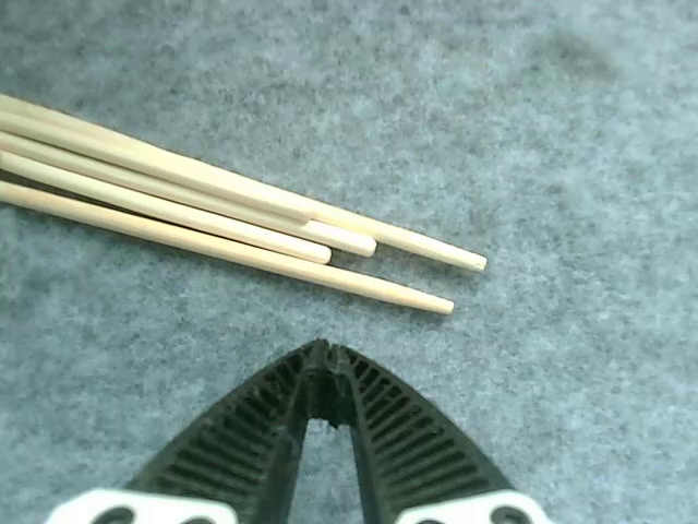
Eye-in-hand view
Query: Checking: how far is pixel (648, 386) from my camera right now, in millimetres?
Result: 139 millimetres
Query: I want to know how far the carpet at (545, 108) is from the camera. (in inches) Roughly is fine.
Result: 6 inches
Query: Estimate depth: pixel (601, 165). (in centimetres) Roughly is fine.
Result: 15 centimetres
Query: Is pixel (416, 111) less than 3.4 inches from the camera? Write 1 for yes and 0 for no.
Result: 0
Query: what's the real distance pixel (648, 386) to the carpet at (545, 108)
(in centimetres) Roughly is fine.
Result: 9 centimetres
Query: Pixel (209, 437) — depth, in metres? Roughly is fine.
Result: 0.09 metres
